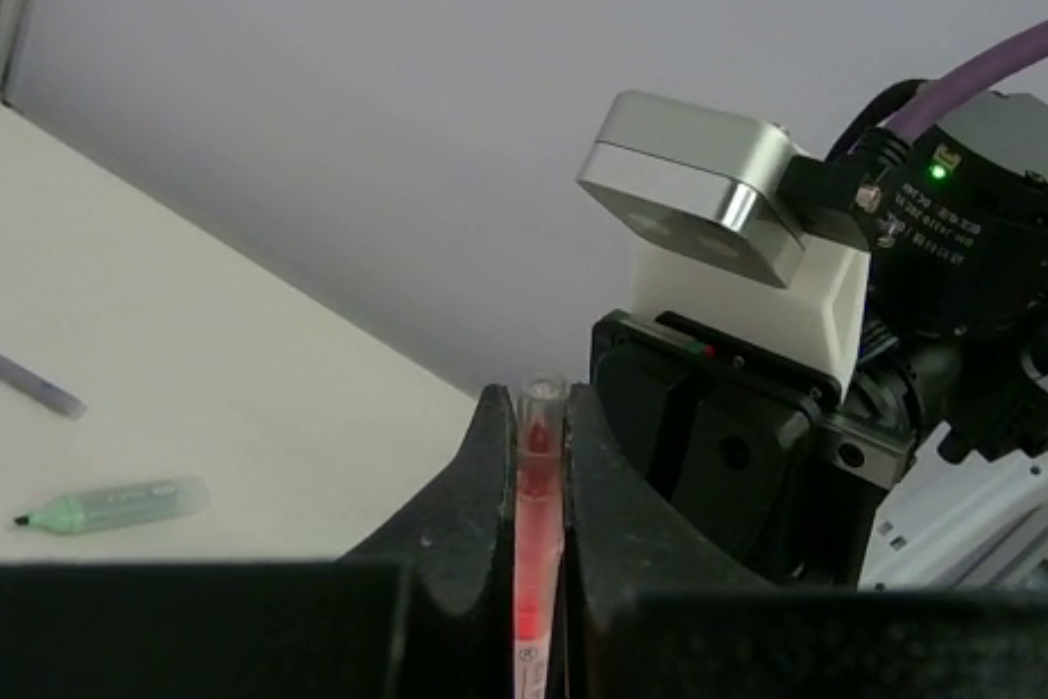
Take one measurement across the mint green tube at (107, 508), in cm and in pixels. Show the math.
Physical span ≈ 10.2 cm
Edges: (17, 522), (207, 493)
Span in the image = √((207 − 17)² + (522 − 493)²) = 192 px
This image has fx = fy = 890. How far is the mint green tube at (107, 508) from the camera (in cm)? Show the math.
Distance from the camera = focal length × physical span / span in the image = 890 × 10.2 / 192 = 47.3 cm
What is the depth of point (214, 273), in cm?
72.9
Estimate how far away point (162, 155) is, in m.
0.826
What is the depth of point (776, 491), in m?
0.187
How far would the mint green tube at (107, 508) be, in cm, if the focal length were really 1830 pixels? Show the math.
Distance from the camera = focal length × physical span / span in the image = 1830 × 10.2 / 192 = 97.2 cm
